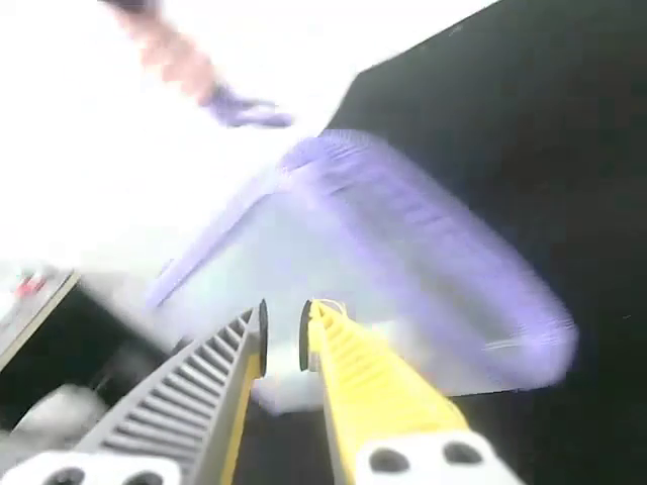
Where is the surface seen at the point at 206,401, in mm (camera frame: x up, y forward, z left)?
(-31, 86, 20)

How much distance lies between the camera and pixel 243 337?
0.111 metres

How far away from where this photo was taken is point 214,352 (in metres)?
0.104

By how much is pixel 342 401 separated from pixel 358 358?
0.052 ft

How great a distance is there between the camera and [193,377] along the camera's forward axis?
92mm

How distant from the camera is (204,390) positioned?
0.090 meters

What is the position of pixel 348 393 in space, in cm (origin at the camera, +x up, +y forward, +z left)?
(-3.2, 9.2, -0.7)

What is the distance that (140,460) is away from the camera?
0.069m

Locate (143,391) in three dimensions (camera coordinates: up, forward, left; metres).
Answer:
(-0.030, 0.088, 0.032)

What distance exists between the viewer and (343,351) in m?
0.108

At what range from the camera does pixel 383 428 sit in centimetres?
8.4

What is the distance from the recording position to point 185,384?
9.0 cm

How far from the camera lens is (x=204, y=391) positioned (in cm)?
8.9
